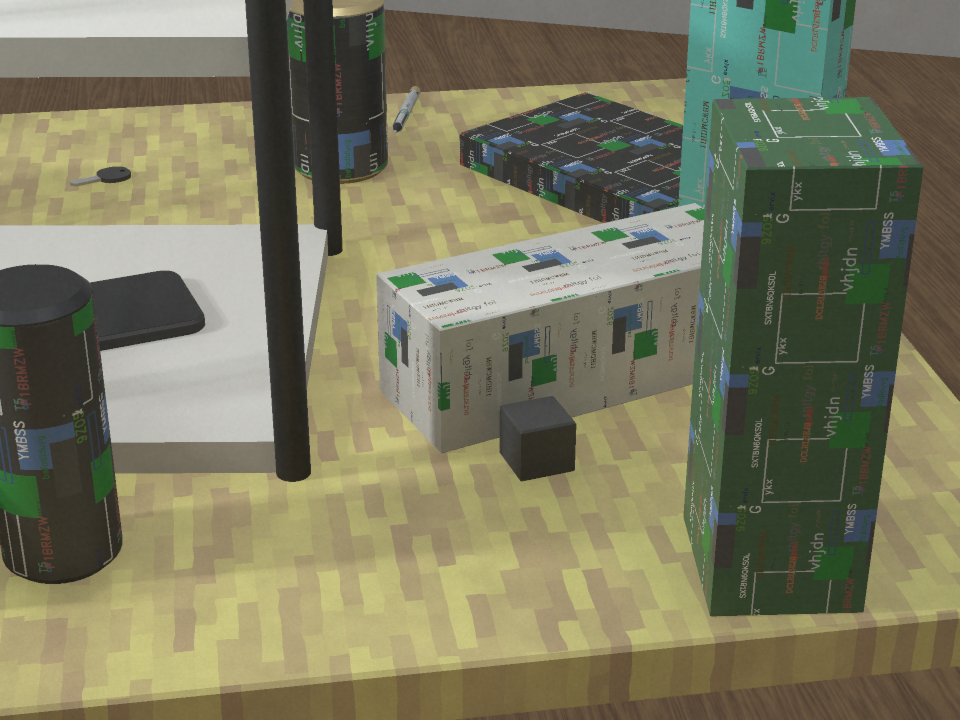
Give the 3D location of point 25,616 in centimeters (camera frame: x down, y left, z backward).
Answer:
(11.0, 19.4, -72.0)

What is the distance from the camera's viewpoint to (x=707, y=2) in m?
0.979

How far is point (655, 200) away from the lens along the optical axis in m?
1.062

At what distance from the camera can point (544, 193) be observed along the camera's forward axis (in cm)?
112.2

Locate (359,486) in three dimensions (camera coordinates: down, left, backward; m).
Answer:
(0.061, 0.058, -0.811)

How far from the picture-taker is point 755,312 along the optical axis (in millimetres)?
651

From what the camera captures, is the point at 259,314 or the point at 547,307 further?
the point at 259,314

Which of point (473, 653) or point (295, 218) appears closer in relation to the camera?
point (473, 653)

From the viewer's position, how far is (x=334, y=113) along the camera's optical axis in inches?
39.54

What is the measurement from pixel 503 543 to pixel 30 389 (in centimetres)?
22.2

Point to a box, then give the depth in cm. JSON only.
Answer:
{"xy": [796, 350], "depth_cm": 66.0}

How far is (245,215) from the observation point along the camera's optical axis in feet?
3.607

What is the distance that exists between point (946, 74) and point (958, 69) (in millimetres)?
47

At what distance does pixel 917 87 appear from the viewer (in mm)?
3491

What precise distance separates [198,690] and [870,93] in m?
3.006

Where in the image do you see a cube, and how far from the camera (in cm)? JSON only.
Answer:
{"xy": [537, 438], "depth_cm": 80.5}

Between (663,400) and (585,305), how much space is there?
7.9cm

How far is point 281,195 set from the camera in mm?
744

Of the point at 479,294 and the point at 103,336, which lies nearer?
the point at 479,294
